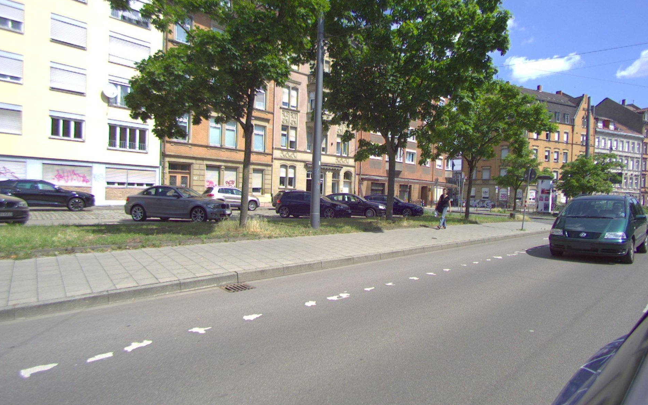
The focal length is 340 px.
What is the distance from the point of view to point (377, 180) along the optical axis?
36533mm

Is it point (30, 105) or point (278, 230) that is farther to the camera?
point (30, 105)

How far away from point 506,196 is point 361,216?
5078 cm

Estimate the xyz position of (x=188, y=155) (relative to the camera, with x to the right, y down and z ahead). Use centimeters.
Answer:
(-1008, -333, 2519)

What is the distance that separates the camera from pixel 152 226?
10.5m

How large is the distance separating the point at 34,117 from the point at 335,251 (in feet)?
68.5

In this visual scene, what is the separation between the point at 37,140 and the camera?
763 inches

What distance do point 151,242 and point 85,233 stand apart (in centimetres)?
236

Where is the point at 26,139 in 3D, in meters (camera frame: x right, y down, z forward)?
(-16.93, -3.45, 19.05)

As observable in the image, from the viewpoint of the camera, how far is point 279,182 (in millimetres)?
30864

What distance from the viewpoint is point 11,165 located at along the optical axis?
1875cm

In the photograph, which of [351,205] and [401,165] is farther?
[401,165]

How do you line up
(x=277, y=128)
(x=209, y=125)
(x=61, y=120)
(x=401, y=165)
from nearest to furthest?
(x=61, y=120)
(x=209, y=125)
(x=277, y=128)
(x=401, y=165)

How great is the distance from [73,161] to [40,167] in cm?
163

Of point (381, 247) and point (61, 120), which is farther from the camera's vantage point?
point (61, 120)

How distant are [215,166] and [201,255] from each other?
21161mm

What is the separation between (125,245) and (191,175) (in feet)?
63.0

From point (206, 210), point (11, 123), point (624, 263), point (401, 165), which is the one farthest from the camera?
point (401, 165)

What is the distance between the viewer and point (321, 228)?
12051mm

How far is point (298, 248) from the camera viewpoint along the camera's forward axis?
845 cm

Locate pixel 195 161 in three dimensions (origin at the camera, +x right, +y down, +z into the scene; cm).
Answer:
(-975, -303, 2569)

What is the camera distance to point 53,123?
947 inches

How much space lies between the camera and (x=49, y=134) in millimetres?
23946
